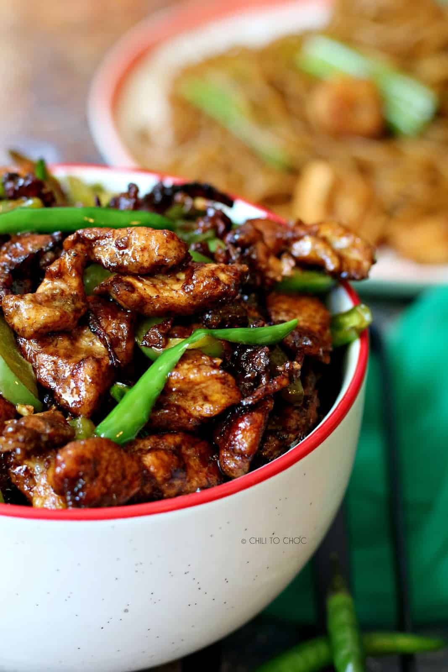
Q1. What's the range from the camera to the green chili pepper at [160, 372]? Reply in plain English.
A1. Estimated at 12.6 in.

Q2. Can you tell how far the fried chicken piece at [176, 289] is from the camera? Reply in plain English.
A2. 13.0 in or so.

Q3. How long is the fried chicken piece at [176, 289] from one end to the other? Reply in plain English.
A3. 1.7 in end to end.

